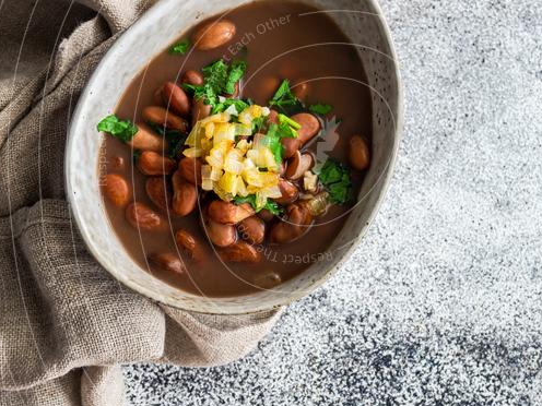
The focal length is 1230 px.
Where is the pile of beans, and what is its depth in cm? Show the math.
Position in the image: (202, 203)
Endpoints: (104, 175), (366, 168)
Span in pixels = √((366 - 104)² + (175 - 168)²) = 262 px
Real span ≈ 11.6 cm
Distance = focal length · real span / span in pixels = 1230 · 11.6 / 262 = 54.5 cm
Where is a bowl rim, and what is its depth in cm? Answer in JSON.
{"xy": [168, 1], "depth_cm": 53.3}
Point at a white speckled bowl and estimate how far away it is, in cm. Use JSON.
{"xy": [176, 20], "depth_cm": 54.7}
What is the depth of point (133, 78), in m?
0.549
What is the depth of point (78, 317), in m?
0.550
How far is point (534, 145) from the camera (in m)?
0.630
